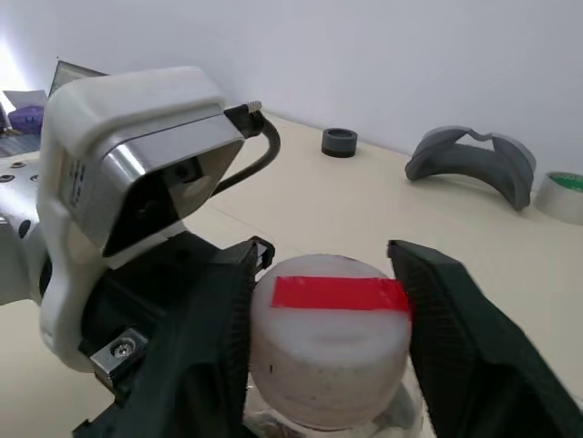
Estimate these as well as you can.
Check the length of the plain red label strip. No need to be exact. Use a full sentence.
At full length, the plain red label strip measures close to 0.03 m.

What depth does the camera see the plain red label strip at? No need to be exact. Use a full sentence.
Judging by eye, the plain red label strip is 0.08 m from the camera.

